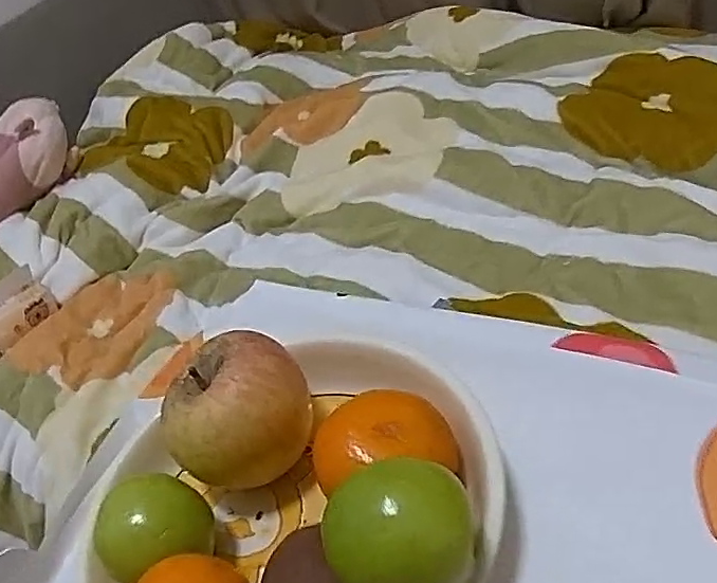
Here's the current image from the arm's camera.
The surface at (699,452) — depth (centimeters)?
Looks like 24.8 cm.
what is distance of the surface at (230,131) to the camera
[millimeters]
The surface at (230,131) sits about 1100 mm away.
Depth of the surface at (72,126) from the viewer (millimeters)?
Roughly 1232 mm from the viewpoint.
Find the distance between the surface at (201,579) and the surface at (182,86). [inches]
My estimate is 45.6 in.
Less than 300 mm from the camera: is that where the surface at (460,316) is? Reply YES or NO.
NO.
